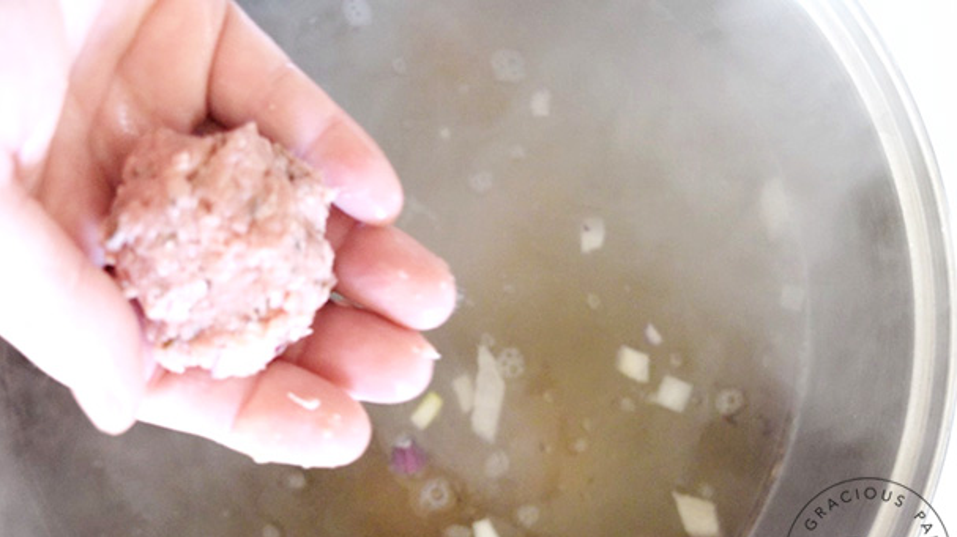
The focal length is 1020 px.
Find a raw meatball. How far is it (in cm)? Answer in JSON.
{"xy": [221, 246], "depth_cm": 17.5}
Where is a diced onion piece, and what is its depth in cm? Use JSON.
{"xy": [487, 396], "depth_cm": 24.5}
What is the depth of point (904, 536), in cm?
20.7
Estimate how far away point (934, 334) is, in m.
0.21
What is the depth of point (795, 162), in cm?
24.5
